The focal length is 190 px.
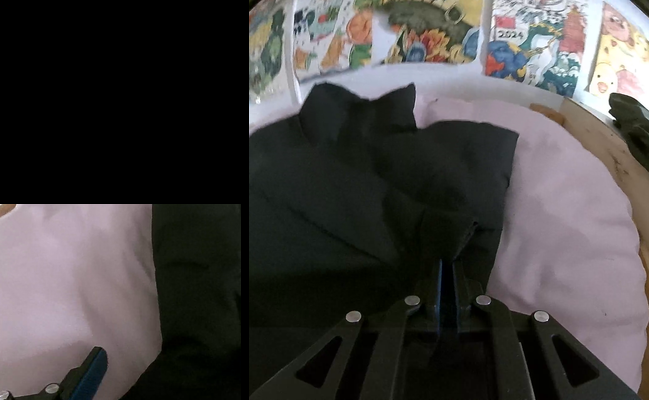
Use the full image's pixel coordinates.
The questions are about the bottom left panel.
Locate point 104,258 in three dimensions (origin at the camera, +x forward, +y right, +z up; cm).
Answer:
(15.7, -1.5, 3.6)

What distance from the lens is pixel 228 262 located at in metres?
0.124

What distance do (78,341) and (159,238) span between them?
0.343ft

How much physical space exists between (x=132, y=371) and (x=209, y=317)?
6.1 cm

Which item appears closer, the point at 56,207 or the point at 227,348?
the point at 227,348

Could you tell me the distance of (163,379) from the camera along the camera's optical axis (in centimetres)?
11.0

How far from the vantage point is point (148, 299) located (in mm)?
144

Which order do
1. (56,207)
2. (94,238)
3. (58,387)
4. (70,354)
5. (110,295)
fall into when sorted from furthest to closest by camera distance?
1. (56,207)
2. (94,238)
3. (110,295)
4. (70,354)
5. (58,387)

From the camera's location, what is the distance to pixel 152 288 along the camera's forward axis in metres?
0.148

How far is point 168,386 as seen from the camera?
0.106m

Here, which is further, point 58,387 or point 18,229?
point 18,229

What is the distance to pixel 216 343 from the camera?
0.102 meters

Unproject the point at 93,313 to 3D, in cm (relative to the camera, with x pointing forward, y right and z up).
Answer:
(13.5, -1.9, -0.8)

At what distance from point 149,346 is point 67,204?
173 mm

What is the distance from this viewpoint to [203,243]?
0.136 meters

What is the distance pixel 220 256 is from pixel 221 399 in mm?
104

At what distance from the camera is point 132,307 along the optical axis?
14.1 cm

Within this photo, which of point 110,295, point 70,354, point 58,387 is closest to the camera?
point 58,387

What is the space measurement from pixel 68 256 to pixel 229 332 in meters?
0.135

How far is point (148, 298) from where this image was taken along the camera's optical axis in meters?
0.145

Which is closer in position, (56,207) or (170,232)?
(170,232)

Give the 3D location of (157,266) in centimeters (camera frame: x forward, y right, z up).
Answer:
(14.3, 2.8, 2.8)

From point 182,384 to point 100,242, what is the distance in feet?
0.434
